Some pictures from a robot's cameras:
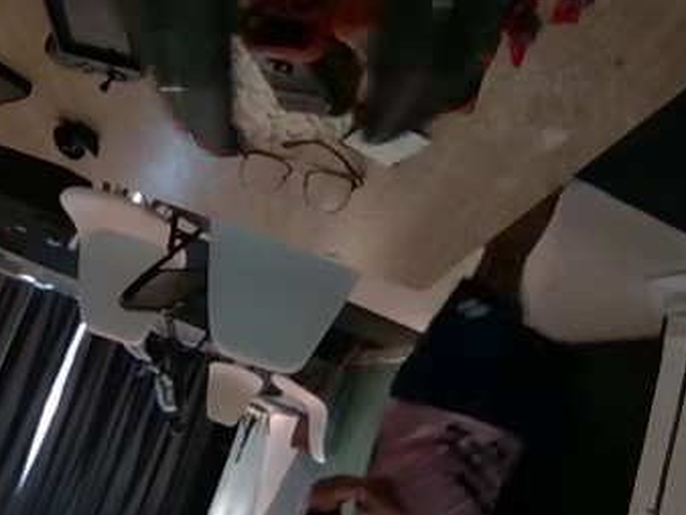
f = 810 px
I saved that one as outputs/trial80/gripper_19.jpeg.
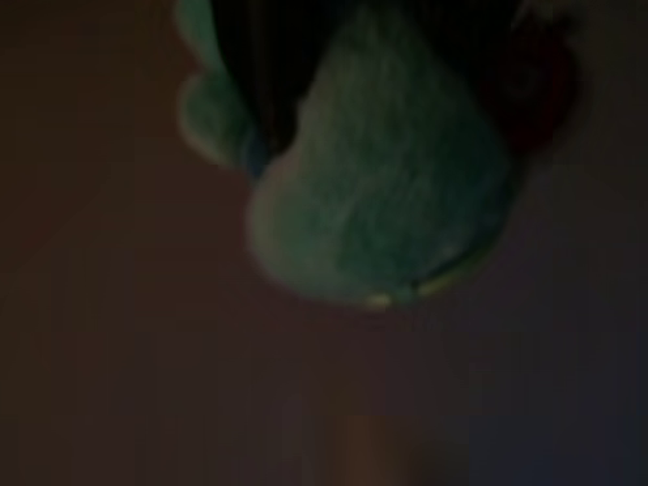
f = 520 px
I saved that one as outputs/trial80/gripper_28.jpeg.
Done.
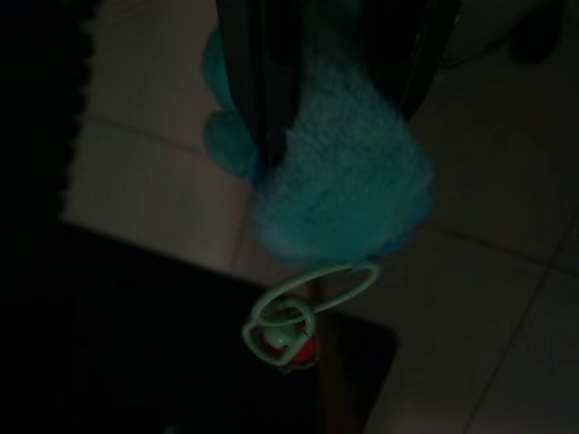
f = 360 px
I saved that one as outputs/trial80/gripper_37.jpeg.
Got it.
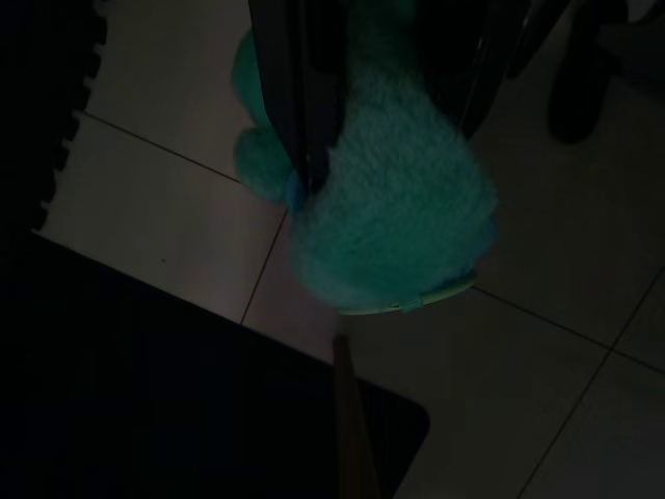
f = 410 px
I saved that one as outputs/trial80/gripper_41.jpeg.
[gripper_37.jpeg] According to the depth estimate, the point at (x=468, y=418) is 80.9 cm from the camera.
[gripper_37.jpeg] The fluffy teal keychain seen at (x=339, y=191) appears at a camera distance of 7.5 cm.
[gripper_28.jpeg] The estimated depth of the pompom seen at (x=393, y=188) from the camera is 7.0 cm.
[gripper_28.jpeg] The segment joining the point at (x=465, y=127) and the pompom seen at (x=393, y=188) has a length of 1.2 cm.
